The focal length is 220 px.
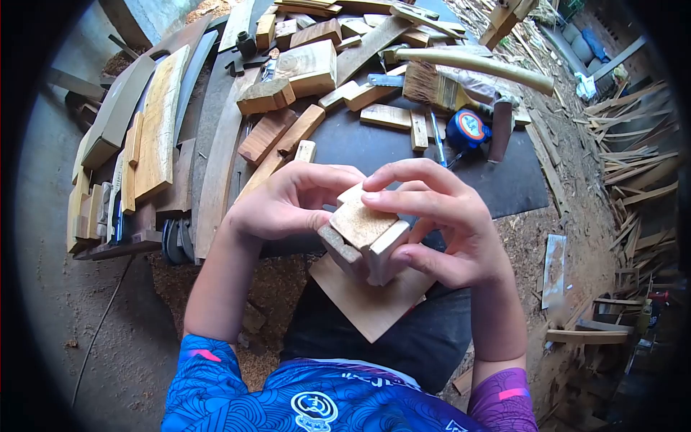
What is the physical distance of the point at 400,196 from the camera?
0.474ft

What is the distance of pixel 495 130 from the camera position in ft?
0.914

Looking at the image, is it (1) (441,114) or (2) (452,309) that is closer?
(1) (441,114)

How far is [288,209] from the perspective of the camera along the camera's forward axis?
0.630 feet

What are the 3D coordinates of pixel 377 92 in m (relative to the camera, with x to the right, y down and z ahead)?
(0.033, -0.195, 0.296)

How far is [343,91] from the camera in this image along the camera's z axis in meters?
0.294

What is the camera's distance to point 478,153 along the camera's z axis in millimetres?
317

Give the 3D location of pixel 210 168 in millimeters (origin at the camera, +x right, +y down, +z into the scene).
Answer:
(-223, -81, 281)

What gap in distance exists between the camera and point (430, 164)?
0.161 meters

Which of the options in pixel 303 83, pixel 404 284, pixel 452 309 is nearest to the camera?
pixel 404 284

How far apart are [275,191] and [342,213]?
75 millimetres

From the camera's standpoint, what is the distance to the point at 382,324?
210 mm

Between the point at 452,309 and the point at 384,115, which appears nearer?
the point at 384,115

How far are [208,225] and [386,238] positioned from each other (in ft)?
0.874

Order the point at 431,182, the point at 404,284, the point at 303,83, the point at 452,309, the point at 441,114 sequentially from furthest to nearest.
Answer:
the point at 452,309
the point at 441,114
the point at 303,83
the point at 404,284
the point at 431,182

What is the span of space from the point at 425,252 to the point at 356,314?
0.109 m

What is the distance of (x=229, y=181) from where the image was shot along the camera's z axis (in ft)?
0.948

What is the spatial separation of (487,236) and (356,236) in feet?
0.344

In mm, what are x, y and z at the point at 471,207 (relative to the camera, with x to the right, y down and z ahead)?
(86, -10, 147)

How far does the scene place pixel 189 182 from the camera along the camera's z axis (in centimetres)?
28.5

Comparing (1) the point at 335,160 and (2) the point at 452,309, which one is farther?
(2) the point at 452,309

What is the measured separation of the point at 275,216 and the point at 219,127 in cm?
23.8

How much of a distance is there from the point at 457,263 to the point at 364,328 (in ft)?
0.384
